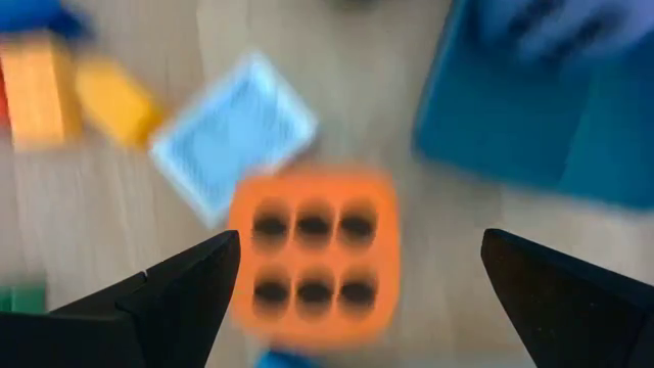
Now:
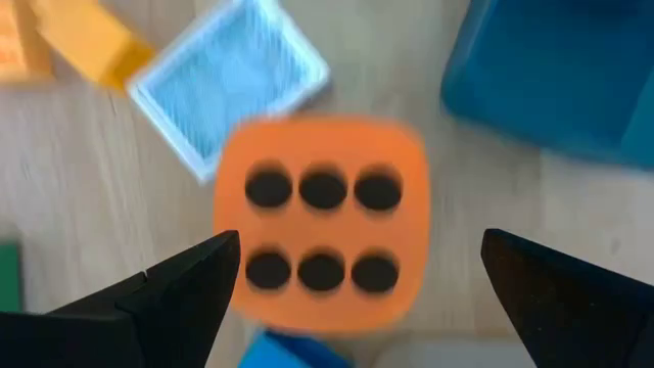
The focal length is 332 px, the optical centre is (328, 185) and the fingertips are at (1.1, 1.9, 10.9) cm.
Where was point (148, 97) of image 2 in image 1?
[167, 152]
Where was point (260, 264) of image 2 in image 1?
[263, 292]
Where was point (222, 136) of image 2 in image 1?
[229, 184]
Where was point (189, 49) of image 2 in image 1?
[202, 112]
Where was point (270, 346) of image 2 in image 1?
[273, 367]
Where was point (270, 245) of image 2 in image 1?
[271, 277]
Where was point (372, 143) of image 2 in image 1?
[351, 189]
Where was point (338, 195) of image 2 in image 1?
[326, 233]
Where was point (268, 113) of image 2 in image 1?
[267, 164]
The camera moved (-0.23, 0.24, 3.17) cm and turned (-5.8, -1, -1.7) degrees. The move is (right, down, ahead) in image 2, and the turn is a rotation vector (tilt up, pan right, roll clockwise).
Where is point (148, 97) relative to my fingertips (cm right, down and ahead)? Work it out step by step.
Match in image 1: (167, 152)
Lens distortion: small
Corrected for the turn = (167, 152) rotated by (5.8, 1, 1.7) degrees = (173, 113)
Parallax in x = 173 - 148 = 25 px
Pixels from centre = 173 - 328 = -155 px
Depth = (focal length * move right - pixels from centre * move ahead) / parallax = (332 * (-0.23) - (-155) * 3.17) / 25 = (-76.36 - (-491.35)) / 25 = 414.99 / 25 = 16.6 cm
Right of the camera = (x - centre x) * depth / focal length = (148 - 328) * 16.6 / 332 = -9.0 cm
Down from the camera = (y - centre y) * depth / focal length = (97 - 185) * 16.6 / 332 = -4.4 cm
Offset = (right, down, depth) - fingertips = (-9.0, -4.4, 16.6) - (1.1, 1.9, 10.9) = (-10.1, -6.3, 5.7) cm
Would closing now pinch that exact spot? no
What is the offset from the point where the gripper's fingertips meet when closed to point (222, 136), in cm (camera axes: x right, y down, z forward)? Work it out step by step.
Match in image 1: (229, 184)
Lens distortion: small
Corrected for the turn = (229, 184) rotated by (5.8, 1, 1.7) degrees = (235, 147)
Parallax in x = 235 - 222 = 13 px
Pixels from centre = 235 - 328 = -93 px
Depth = (focal length * move right - pixels from centre * move ahead) / parallax = (332 * (-0.23) - (-93) * 3.17) / 13 = (-76.36 - (-294.81)) / 13 = 218.45 / 13 = 16.8 cm
Right of the camera = (x - centre x) * depth / focal length = (222 - 328) * 16.8 / 332 = -5.4 cm
Down from the camera = (y - centre y) * depth / focal length = (136 - 185) * 16.8 / 332 = -2.5 cm
Offset = (right, down, depth) - fingertips = (-5.4, -2.5, 16.8) - (1.1, 1.9, 10.9) = (-6.5, -4.4, 5.9) cm
Would closing now pinch that exact spot? no
